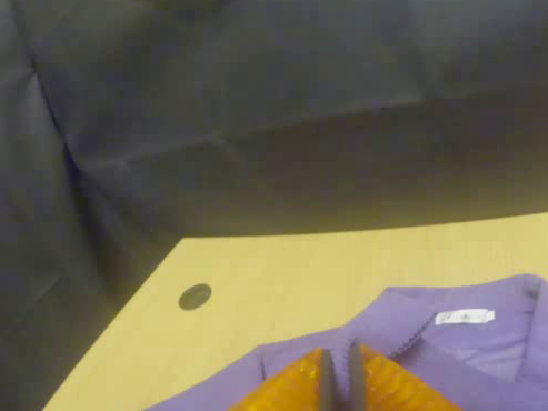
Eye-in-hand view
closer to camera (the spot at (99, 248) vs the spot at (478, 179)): The spot at (478, 179).
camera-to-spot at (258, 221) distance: 56.2 cm.
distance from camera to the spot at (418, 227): 42.9 cm.
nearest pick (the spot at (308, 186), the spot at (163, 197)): The spot at (308, 186).
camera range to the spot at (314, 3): 31.5 cm.
